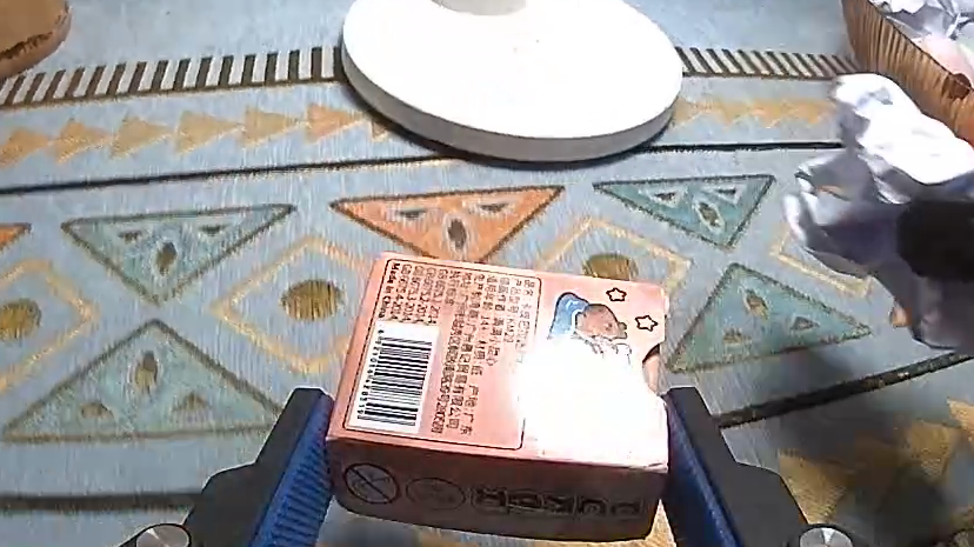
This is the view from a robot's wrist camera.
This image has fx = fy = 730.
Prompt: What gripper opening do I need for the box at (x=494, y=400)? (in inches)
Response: 2.0 inches

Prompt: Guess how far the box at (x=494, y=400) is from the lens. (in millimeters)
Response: 108 millimeters

